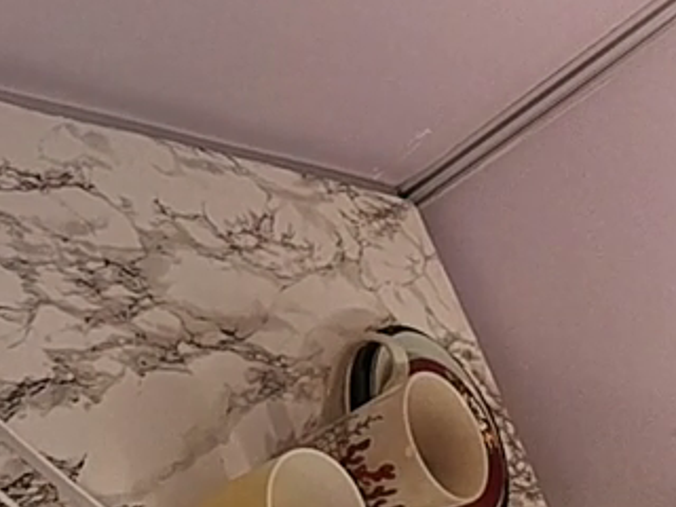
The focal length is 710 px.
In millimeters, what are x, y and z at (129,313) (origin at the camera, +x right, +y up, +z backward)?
(-147, -43, -490)

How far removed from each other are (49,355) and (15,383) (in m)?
0.034

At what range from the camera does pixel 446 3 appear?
649 millimetres

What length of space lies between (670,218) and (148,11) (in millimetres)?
631

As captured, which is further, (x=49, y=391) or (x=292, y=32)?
(x=292, y=32)

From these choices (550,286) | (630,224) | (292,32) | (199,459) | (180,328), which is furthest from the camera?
(550,286)

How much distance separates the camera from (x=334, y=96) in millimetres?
723

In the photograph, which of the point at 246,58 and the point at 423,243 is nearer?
the point at 246,58

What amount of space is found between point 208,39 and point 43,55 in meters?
0.139

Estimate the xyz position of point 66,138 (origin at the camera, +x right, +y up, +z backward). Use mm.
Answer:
(-214, 91, -529)

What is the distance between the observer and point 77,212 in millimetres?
500

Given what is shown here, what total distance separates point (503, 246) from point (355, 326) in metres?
0.311

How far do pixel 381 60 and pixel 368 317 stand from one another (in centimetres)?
26.1

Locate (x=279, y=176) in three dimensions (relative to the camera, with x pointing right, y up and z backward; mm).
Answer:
(-61, 81, -741)

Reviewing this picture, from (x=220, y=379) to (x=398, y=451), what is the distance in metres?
0.163

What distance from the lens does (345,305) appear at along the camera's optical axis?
2.321 feet

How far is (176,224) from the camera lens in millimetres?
579

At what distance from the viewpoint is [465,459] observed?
481mm

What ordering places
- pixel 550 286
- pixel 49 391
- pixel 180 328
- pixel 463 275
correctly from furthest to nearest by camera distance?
pixel 463 275 > pixel 550 286 > pixel 180 328 > pixel 49 391

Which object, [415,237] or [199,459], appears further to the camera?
[415,237]

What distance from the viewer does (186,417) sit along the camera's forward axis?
1.581 ft

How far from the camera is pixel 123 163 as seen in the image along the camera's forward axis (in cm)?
56.6

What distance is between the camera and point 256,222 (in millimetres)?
667
